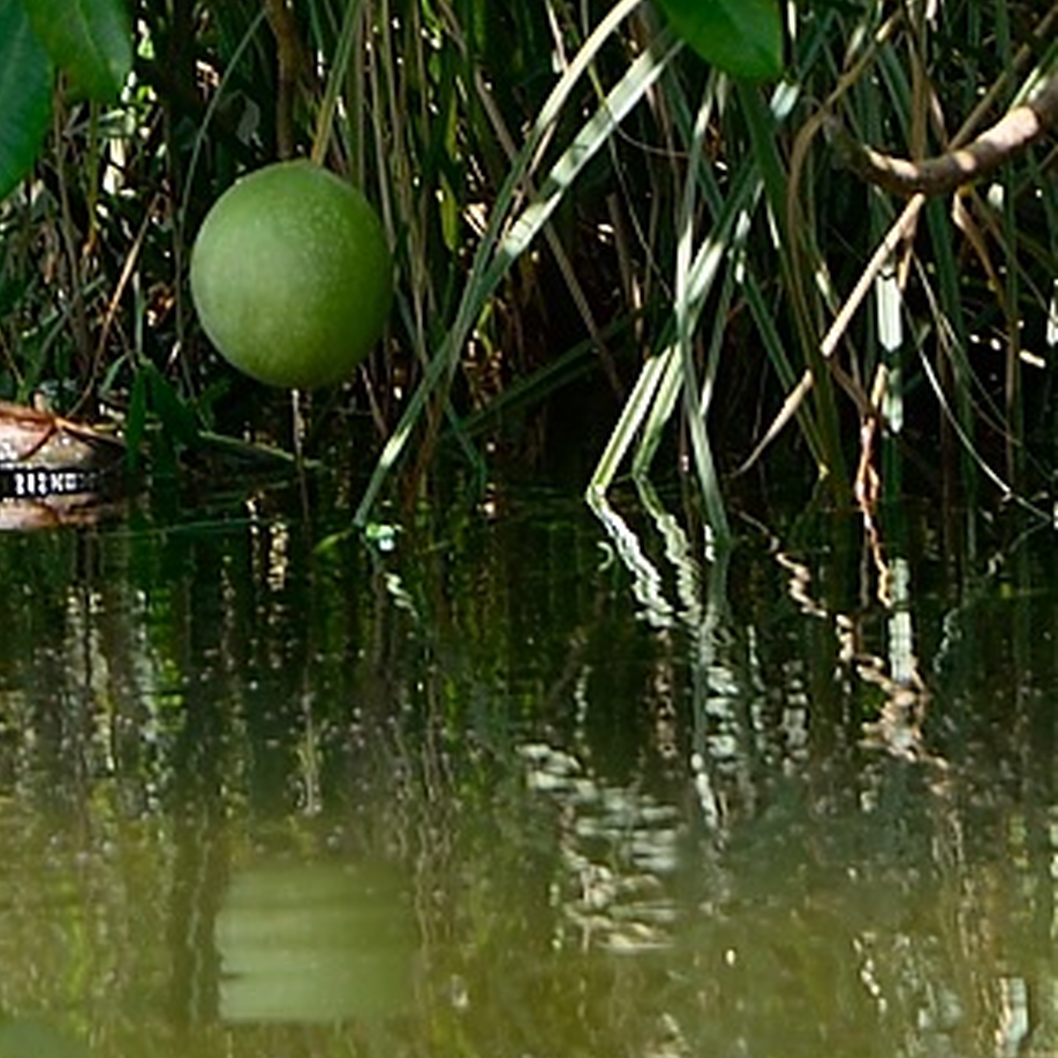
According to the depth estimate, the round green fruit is 2.2m from the camera.
